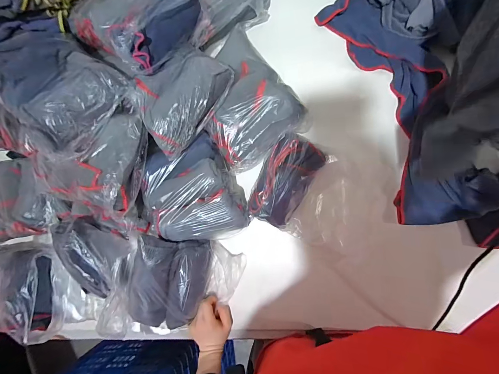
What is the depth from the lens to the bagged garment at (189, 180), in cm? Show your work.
Opposite edges: (201, 132), (234, 230)
Real size across the line of sight: about 20.8 cm
Size in pixels = sqrt((234 - 201)^2 + (230 - 132)^2) = 103 px
Focal length: about 250 px
Distance from the camera = focal length * real size / size in pixels = 250 * 20.8 / 103 = 50.5 cm
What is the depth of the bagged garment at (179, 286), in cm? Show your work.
Opposite edges: (113, 276), (241, 275)
Real size across the line of sight: about 26.1 cm
Size in pixels = sqrt((241 - 113)^2 + (276 - 275)^2) = 128 px
Distance from the camera = focal length * real size / size in pixels = 250 * 26.1 / 128 = 51.0 cm
